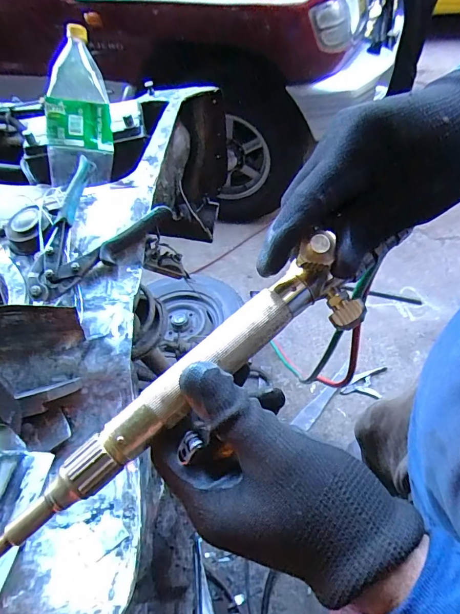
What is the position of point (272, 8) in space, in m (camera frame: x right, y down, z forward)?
(0.171, -1.194, 1.587)

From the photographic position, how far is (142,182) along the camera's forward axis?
22.66 inches

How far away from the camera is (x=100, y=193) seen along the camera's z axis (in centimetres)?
56.8

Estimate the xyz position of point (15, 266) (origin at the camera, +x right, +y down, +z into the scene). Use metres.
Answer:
(-0.281, -0.053, 0.518)

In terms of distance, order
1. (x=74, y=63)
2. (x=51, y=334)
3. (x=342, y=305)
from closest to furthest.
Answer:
(x=342, y=305) → (x=51, y=334) → (x=74, y=63)

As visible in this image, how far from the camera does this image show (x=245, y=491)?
20.4cm

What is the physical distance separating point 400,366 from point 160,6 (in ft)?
5.39

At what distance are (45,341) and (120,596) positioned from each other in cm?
27.0

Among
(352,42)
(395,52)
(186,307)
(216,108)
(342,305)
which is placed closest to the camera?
(342,305)

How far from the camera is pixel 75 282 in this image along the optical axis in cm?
48.0

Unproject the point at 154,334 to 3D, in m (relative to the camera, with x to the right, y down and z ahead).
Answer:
(-0.143, 0.053, 0.752)

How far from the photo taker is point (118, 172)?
30.35 inches

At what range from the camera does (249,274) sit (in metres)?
1.96

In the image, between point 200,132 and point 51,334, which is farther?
point 200,132

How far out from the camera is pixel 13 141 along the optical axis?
946 millimetres

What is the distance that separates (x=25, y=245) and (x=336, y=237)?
17.27 inches

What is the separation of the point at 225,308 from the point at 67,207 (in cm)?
117.5

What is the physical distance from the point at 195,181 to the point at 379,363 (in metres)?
1.02

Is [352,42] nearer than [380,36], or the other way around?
[352,42]

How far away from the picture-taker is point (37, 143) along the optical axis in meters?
0.75

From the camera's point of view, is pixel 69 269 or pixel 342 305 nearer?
pixel 342 305

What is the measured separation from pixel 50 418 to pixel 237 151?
5.921 feet

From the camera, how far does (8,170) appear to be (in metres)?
0.86
